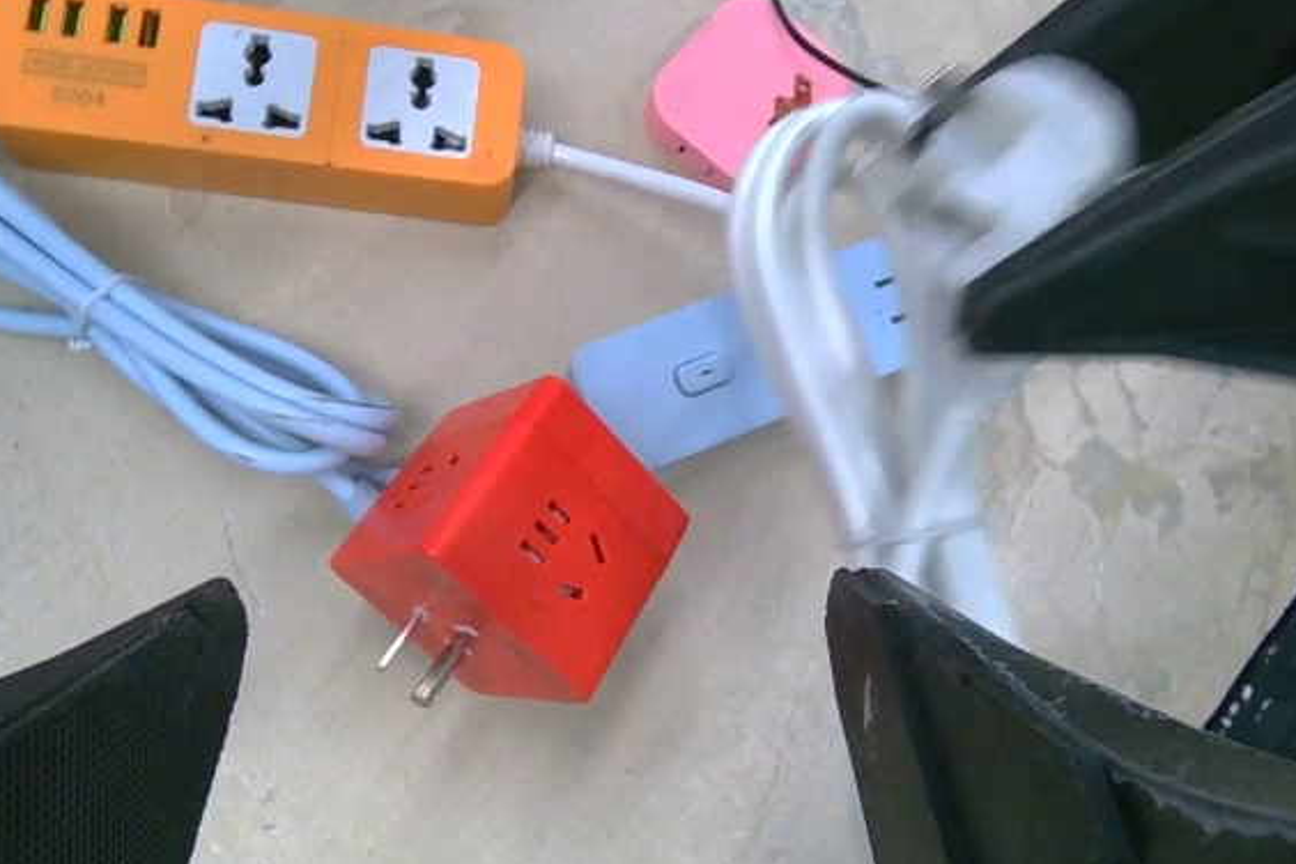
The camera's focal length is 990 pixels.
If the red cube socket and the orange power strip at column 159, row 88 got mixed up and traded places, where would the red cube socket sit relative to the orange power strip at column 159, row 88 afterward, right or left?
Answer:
left
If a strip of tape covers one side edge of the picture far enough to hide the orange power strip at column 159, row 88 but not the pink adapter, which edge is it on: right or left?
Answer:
left
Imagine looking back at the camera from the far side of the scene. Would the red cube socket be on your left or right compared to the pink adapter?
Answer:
right
